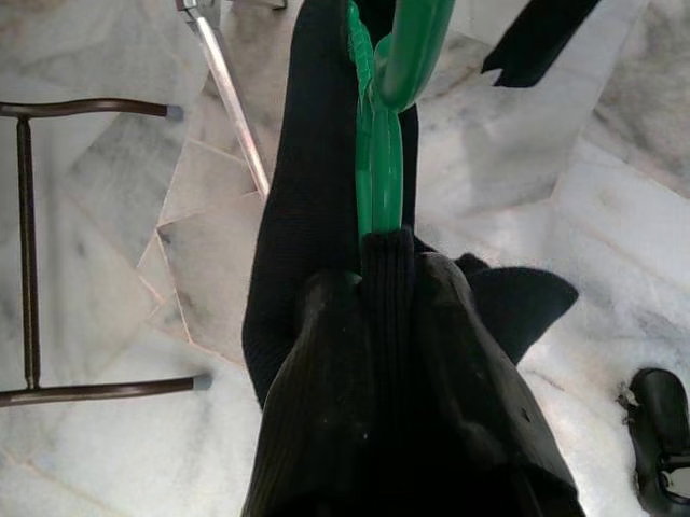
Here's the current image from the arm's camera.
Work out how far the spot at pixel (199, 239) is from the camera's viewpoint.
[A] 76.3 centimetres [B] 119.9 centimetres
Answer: [A] 76.3 centimetres
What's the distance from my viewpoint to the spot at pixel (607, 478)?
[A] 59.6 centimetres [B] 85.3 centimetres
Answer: [A] 59.6 centimetres
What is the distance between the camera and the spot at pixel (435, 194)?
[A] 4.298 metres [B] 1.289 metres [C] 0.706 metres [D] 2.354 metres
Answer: [C] 0.706 metres
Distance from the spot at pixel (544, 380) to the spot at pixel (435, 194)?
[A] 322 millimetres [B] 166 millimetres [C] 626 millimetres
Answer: [A] 322 millimetres
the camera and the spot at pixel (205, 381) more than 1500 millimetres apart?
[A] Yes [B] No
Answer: [B] No
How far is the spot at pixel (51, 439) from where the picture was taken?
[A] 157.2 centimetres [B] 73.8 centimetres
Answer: [B] 73.8 centimetres
